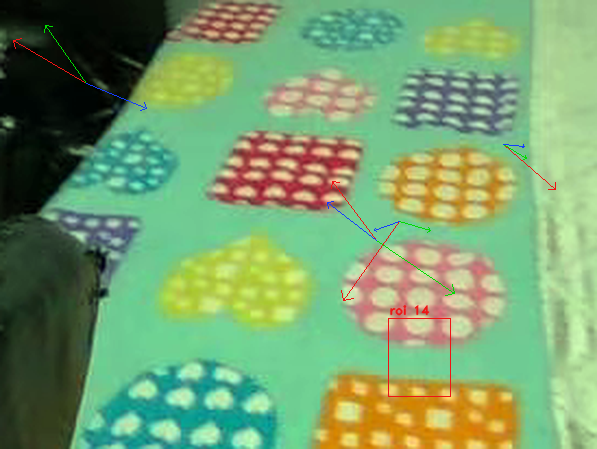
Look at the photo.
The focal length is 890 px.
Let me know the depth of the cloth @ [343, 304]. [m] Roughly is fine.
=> 0.71 meters.
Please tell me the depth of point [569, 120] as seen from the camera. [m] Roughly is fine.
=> 0.95 meters.
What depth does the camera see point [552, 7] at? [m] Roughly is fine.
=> 1.21 meters.
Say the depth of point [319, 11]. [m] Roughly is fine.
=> 1.20 meters.
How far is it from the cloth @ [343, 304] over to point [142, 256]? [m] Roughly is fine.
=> 0.19 meters.
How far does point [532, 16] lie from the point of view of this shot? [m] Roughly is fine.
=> 1.17 meters.
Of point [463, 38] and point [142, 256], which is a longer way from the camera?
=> Point [463, 38].
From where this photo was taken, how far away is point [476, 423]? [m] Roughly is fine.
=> 0.60 meters.
